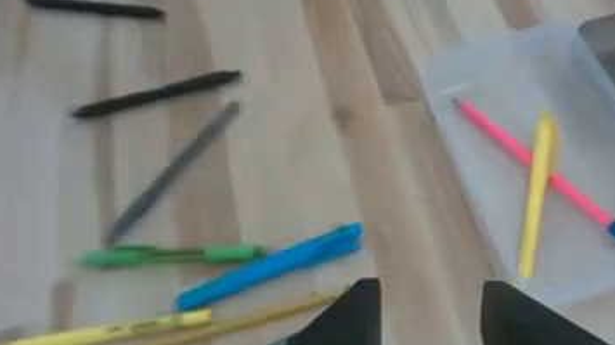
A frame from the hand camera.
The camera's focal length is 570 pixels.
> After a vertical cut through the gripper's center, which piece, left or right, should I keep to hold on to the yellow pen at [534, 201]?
right
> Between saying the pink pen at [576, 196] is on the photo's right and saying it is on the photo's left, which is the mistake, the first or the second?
the second
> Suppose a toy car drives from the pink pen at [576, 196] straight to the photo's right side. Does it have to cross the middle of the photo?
no
